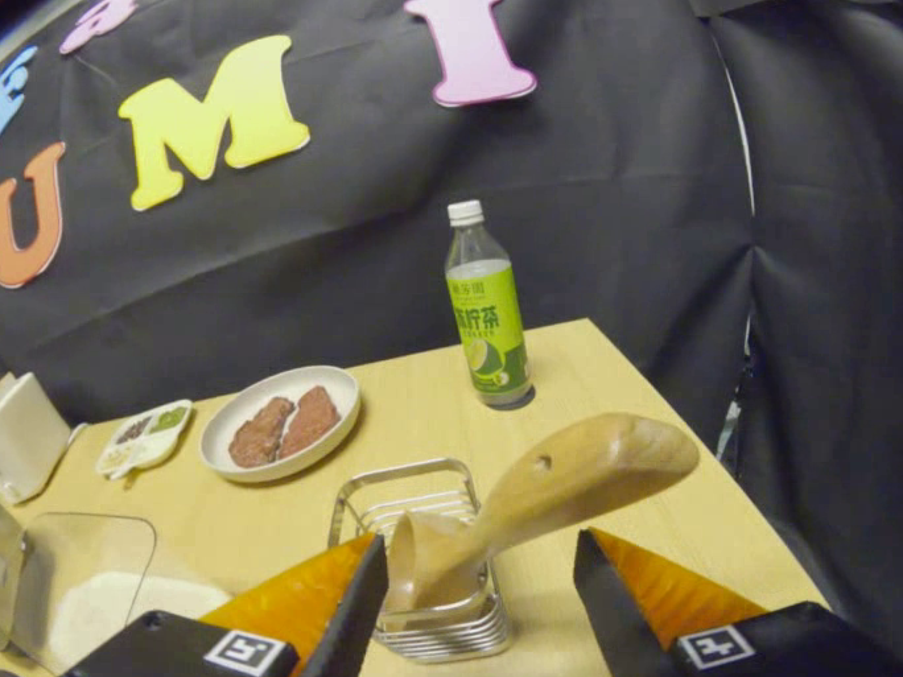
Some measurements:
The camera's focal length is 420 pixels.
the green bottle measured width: 5.6 cm
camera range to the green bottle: 35.0 cm
